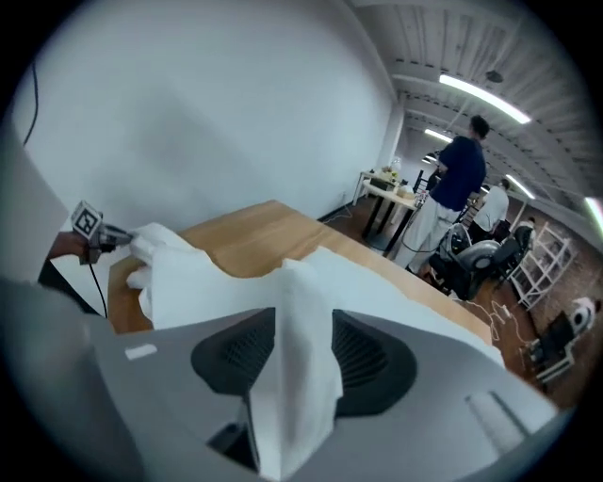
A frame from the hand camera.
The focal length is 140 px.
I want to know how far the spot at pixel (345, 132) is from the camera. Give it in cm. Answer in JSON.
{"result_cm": 151}
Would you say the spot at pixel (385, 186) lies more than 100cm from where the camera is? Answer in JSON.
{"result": true}
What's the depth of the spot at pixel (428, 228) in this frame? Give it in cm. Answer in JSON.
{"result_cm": 105}
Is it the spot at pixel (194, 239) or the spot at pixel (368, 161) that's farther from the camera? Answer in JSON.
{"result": "spot at pixel (368, 161)"}
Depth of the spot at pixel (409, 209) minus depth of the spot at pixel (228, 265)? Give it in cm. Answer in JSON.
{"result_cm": 107}
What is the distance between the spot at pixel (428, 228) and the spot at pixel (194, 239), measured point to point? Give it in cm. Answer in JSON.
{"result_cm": 166}
